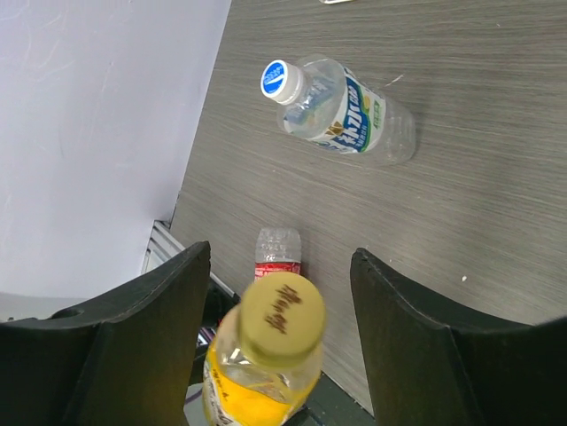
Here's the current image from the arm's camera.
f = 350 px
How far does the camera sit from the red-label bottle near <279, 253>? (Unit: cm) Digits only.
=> 46
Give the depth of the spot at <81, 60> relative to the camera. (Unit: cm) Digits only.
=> 61
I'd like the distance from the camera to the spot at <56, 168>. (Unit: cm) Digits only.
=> 65
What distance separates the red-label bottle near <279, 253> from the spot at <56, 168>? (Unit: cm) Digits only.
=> 49
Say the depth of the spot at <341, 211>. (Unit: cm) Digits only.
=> 45
